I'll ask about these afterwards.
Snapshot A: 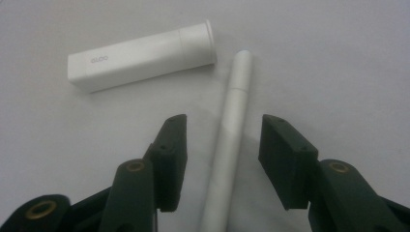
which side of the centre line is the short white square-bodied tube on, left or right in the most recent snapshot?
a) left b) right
a
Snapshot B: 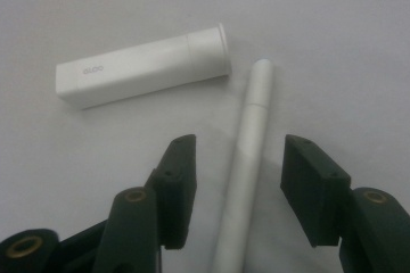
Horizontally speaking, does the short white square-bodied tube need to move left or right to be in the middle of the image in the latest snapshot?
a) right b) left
a
